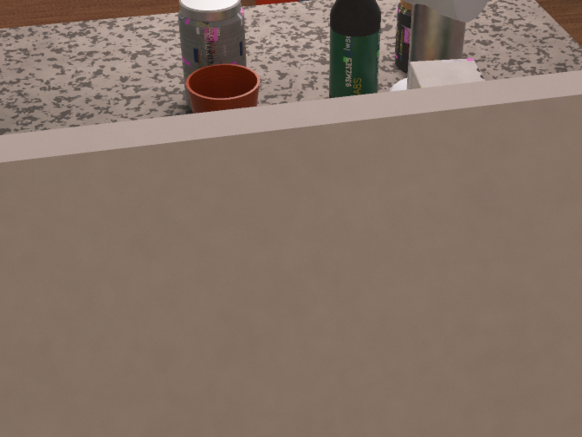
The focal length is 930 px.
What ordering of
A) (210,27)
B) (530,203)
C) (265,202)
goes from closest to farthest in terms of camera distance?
1. (265,202)
2. (530,203)
3. (210,27)

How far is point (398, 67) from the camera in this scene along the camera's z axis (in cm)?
125.9

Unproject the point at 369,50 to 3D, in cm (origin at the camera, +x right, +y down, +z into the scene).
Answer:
(9.5, -20.3, 112.8)

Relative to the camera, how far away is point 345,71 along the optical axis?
114.3 cm

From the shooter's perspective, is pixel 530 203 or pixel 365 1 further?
pixel 365 1

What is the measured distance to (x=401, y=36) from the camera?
123.1 centimetres

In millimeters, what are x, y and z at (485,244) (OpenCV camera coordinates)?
(91, 12, 434)

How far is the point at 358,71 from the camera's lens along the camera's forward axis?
114.0cm

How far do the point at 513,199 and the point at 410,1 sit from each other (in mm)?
688

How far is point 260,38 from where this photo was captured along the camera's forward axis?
4.421ft

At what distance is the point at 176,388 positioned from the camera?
0.447 meters

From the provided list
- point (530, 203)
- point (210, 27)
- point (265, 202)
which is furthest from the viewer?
point (210, 27)

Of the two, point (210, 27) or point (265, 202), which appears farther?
point (210, 27)

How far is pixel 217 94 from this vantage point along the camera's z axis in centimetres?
111.1

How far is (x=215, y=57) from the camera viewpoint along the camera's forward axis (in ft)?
3.681

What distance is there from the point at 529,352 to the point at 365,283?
113 millimetres

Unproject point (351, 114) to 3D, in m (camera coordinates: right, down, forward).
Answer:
(0.025, -0.043, 0.382)

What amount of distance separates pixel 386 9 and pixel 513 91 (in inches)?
41.89

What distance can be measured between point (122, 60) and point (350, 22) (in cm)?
36.0

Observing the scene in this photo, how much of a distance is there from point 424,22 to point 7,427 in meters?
0.755

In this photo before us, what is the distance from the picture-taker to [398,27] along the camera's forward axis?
1.231 m

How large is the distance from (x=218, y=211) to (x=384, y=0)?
1.125 m
